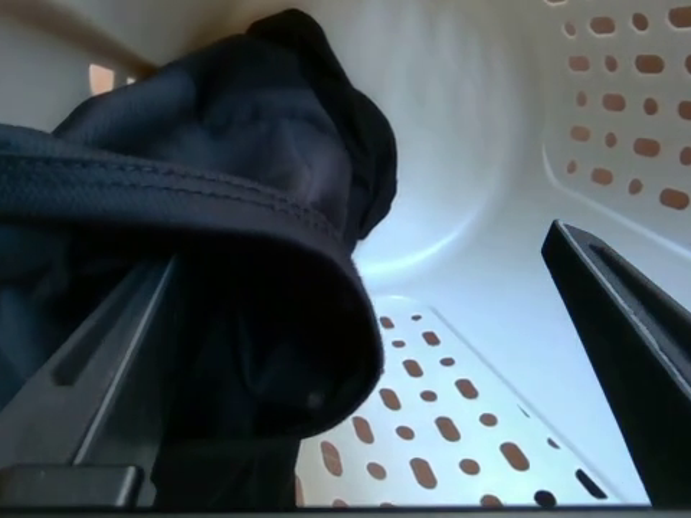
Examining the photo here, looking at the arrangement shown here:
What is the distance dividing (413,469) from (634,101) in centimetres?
32.5

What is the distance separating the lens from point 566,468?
297 mm

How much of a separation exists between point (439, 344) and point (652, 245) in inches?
7.13

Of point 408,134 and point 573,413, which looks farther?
point 408,134

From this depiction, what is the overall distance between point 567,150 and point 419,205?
0.474 ft

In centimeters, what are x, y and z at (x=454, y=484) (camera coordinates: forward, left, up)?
(28.5, -6.7, -13.9)

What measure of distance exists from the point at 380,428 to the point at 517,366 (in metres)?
0.129

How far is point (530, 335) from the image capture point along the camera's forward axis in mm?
382

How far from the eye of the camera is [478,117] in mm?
452

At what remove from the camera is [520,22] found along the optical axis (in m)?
0.409

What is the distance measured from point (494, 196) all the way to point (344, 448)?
301 mm

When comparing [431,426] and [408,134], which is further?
[408,134]

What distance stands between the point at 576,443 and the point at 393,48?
34.7 centimetres

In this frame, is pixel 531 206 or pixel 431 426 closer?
pixel 431 426

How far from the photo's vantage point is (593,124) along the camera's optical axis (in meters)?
0.399

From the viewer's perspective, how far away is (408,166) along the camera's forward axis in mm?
459

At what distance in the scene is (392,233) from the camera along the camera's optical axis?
472 mm

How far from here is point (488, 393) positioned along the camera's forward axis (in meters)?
0.354

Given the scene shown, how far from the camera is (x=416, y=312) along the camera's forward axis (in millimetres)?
445

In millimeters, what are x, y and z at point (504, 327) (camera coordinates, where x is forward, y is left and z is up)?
(401, -137, -59)

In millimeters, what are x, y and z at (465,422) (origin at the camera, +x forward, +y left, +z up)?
(329, -85, -116)
